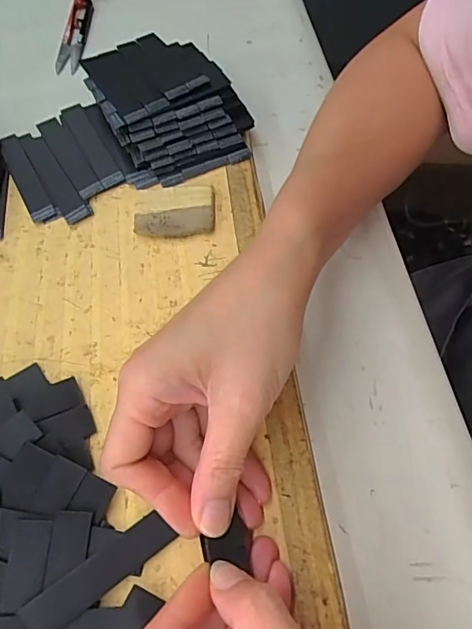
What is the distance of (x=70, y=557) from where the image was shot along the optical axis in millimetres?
232

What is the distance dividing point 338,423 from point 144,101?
0.840 ft

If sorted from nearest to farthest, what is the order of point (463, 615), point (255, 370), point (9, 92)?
point (255, 370), point (463, 615), point (9, 92)

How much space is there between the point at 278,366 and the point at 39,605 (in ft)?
0.499

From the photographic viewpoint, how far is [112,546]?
0.238m

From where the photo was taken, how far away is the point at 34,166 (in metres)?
0.359

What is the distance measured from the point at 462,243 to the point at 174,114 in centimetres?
101.8

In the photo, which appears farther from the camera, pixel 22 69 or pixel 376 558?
pixel 22 69

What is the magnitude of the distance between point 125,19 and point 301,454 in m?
0.439

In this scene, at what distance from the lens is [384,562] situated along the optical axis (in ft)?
0.799

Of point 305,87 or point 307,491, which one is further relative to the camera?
point 305,87

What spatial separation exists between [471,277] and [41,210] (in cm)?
35.4

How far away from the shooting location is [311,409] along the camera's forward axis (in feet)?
0.918

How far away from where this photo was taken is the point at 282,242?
0.228 metres

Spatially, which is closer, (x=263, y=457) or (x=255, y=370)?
(x=255, y=370)

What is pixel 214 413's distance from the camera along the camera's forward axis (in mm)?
214

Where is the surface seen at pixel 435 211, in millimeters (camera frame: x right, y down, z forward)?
(485, -250, 1188)

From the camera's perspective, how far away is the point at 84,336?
0.970ft

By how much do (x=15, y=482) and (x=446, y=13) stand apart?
35.6 centimetres

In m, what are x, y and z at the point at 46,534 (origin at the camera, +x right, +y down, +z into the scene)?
(-0.090, 0.104, 0.233)

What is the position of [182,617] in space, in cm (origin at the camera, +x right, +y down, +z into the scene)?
(-2.1, 11.9, 19.7)

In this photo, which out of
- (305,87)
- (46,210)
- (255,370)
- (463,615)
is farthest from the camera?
(305,87)

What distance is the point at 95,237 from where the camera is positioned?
329mm
